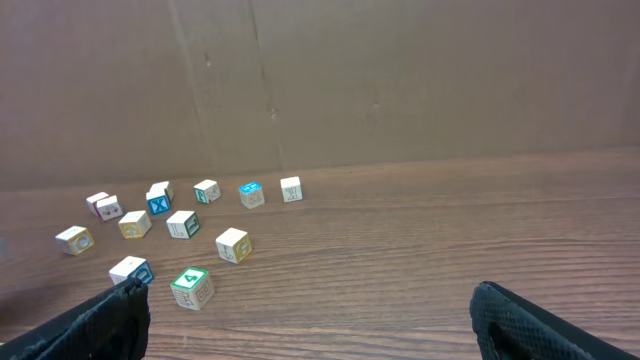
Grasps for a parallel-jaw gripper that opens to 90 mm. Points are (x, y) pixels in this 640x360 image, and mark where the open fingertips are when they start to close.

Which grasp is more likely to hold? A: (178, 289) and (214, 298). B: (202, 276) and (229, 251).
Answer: A

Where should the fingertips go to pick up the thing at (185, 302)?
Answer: [[181, 311], [214, 280]]

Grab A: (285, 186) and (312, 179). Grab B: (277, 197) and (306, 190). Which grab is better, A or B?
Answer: B

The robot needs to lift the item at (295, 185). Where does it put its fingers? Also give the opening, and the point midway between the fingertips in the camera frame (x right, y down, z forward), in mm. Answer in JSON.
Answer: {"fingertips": [[273, 193], [312, 196]], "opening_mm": 71, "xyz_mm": [-40, 27, 536]}

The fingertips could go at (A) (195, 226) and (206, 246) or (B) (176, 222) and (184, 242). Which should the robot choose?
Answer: B

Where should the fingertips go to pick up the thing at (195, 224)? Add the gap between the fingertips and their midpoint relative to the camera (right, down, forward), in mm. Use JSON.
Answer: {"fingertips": [[163, 237], [206, 221]], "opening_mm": 62, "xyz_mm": [-195, 75, 481]}

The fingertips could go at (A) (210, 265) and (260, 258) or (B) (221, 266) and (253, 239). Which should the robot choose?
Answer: B

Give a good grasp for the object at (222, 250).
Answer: [[212, 255], [260, 245]]

